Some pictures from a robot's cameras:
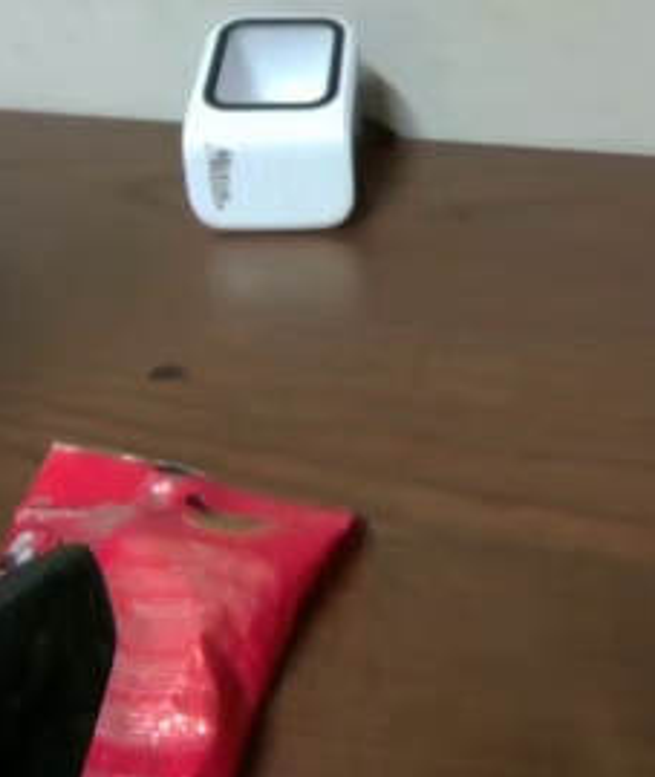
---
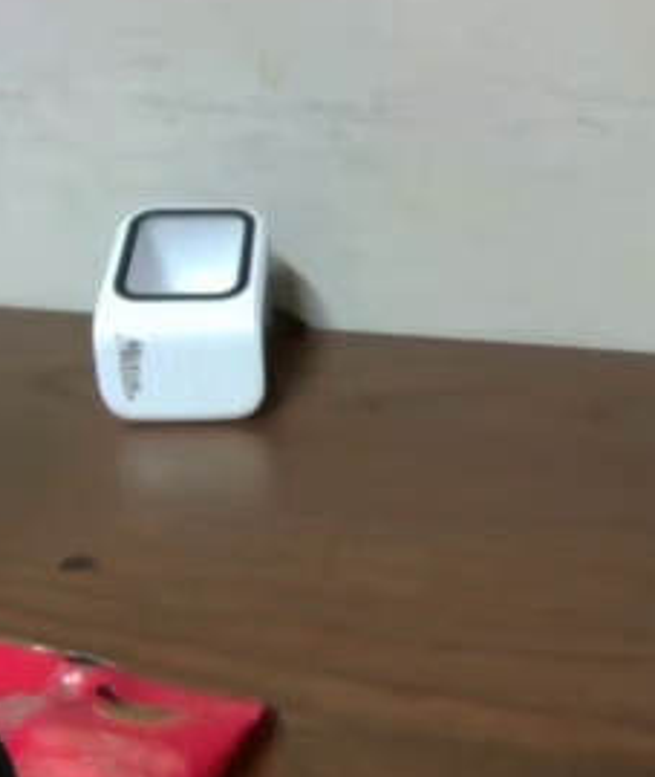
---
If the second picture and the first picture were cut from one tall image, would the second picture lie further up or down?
Up.
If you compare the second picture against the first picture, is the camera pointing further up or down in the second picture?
Up.
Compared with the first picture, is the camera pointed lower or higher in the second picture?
Higher.
